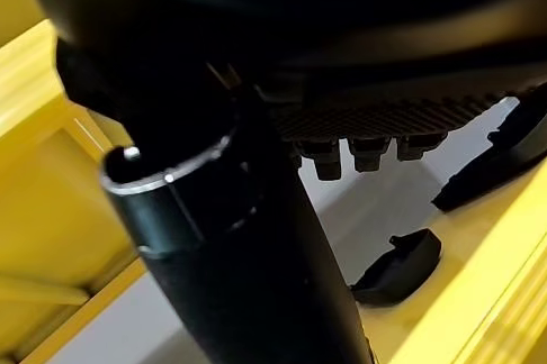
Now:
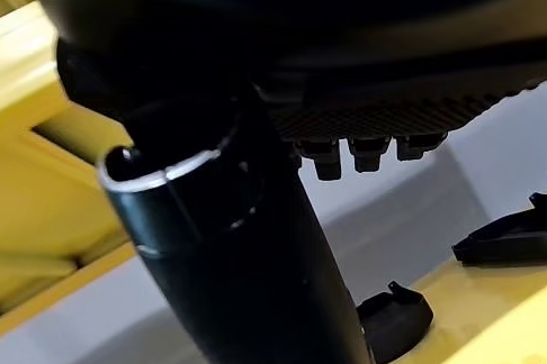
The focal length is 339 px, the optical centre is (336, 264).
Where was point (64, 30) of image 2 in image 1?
on the gripper
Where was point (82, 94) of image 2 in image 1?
on the gripper
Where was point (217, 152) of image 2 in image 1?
on the gripper
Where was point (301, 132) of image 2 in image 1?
on the gripper
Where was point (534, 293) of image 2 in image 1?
[517, 197]
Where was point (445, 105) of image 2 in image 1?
on the gripper
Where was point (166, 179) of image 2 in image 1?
on the gripper
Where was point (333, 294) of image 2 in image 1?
on the gripper
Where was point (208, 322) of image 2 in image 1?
on the gripper
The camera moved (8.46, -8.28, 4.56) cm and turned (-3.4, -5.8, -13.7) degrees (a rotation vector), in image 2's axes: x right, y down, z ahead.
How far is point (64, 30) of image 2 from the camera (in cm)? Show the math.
Match in image 1: it moves with the camera, so can't triangulate
Depth ≈ 4.6 cm
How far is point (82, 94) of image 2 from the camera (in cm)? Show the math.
Match in image 1: it moves with the camera, so can't triangulate
Depth ≈ 5.3 cm
